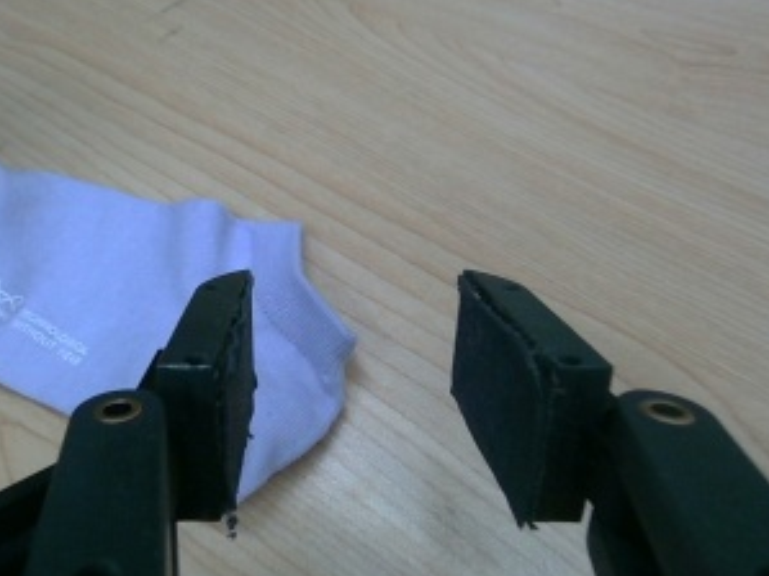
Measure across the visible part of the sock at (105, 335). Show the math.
Actual size: about 7.9 cm
Opposite edges: (70, 411), (168, 204)
Size in pixels = sqrt((168 - 70)^2 + (411 - 204)^2) = 229 px
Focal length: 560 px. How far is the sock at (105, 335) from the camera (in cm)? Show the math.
Distance = focal length * actual size / size in pixels = 560 * 7.9 / 229 = 19.3 cm
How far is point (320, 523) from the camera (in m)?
0.141
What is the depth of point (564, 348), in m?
0.074
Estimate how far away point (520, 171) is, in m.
0.201
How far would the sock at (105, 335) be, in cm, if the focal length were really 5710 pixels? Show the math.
Distance = focal length * actual size / size in pixels = 5710 * 7.9 / 229 = 197.0 cm
